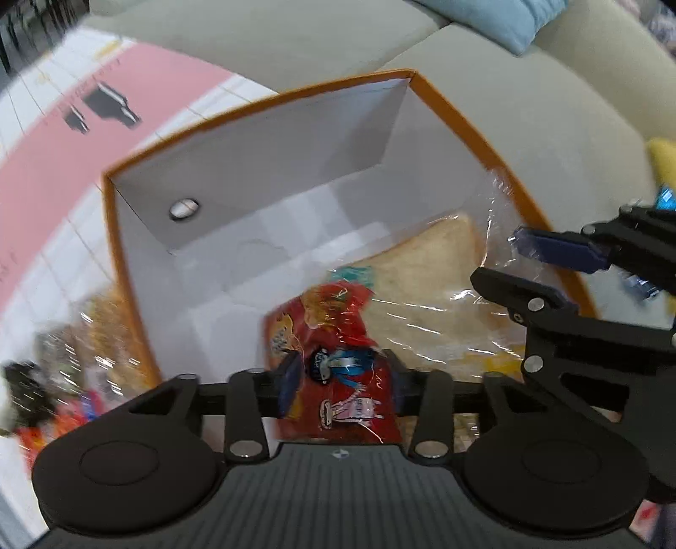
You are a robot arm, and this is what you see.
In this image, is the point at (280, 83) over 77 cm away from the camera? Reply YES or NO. NO
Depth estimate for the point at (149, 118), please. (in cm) around 28.6 cm
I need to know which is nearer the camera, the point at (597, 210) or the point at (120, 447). the point at (120, 447)
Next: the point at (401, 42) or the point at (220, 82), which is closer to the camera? the point at (220, 82)
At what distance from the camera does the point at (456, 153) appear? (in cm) around 18.9 cm
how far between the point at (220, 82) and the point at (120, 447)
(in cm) around 39.9 cm
